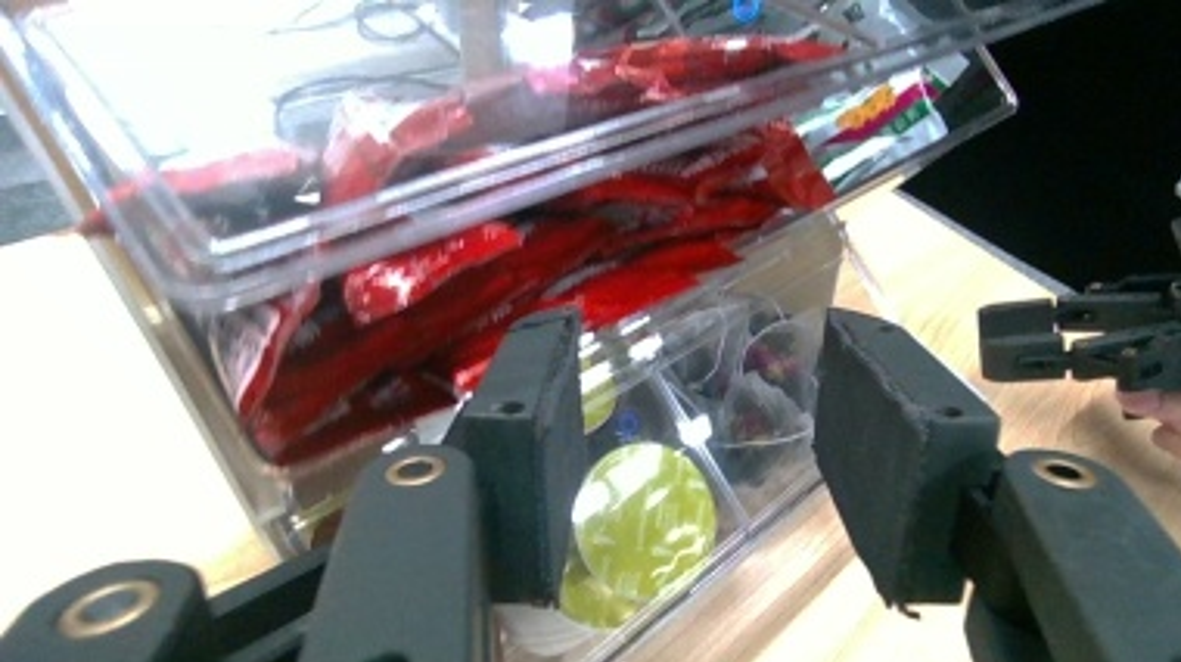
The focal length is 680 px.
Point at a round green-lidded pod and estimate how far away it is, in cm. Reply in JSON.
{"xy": [641, 526], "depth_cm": 23.2}
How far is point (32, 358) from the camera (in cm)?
34.1
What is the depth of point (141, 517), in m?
0.30
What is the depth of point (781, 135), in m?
0.15
